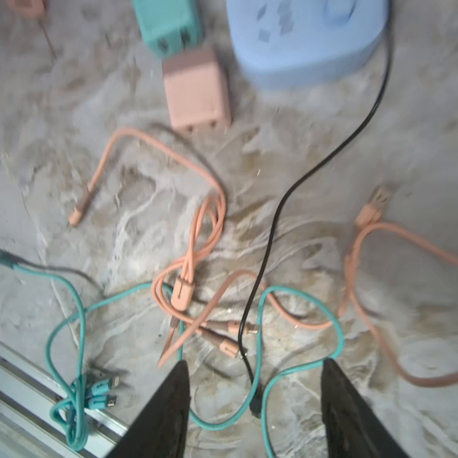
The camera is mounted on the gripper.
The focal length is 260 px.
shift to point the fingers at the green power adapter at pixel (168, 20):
6 cm left, 13 cm up
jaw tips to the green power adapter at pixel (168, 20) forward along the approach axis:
15 cm
